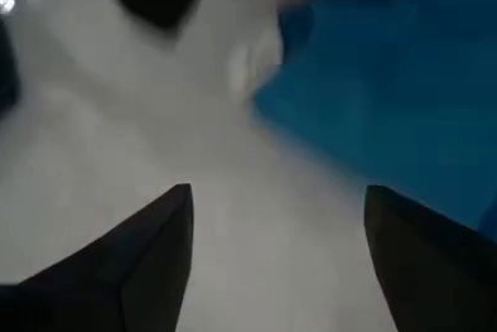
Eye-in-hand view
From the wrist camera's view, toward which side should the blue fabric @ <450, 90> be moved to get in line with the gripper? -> Left
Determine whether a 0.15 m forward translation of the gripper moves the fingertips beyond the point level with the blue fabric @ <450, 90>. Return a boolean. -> True
